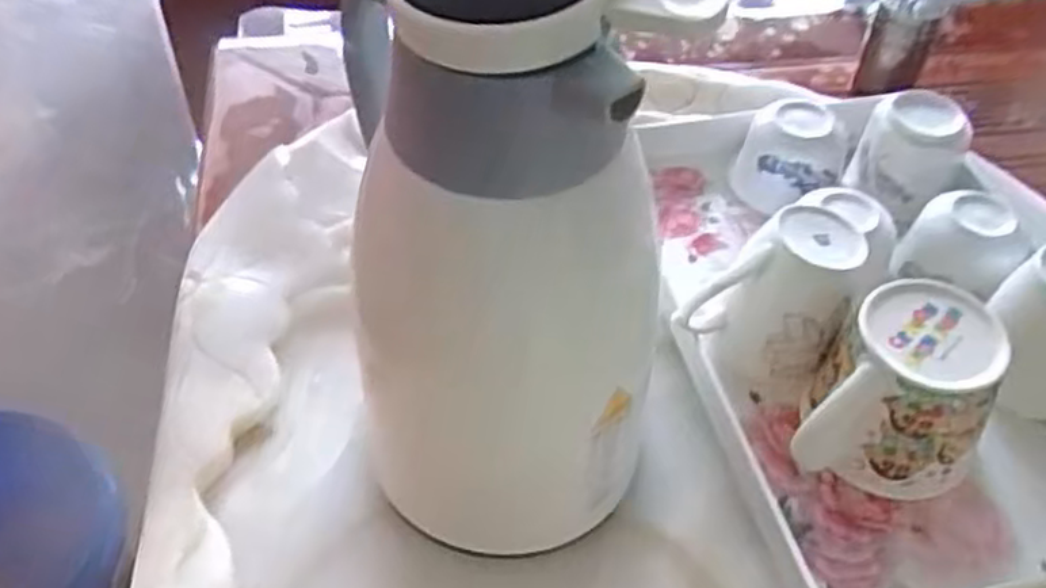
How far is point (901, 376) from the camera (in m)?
0.45
